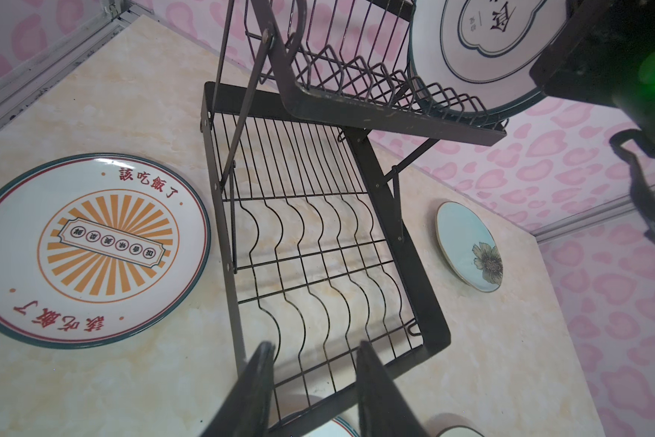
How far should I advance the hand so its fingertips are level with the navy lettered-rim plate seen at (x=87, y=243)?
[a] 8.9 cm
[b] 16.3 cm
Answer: b
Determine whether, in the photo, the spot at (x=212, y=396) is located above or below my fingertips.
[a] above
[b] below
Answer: b
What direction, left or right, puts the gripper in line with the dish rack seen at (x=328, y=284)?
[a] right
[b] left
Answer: a
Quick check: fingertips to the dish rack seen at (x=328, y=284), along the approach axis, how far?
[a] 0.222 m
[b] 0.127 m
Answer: a
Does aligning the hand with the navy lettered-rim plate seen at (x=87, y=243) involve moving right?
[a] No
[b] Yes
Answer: a
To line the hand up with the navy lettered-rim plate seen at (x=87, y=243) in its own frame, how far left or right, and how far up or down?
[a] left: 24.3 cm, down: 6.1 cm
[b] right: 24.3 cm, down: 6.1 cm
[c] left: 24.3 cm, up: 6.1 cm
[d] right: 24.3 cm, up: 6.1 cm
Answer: a
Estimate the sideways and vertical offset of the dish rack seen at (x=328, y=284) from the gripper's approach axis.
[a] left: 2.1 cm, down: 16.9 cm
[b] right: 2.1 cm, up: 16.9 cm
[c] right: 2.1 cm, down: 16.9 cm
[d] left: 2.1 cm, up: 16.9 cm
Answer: c
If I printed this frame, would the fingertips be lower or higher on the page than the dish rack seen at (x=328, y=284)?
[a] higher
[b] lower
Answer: b
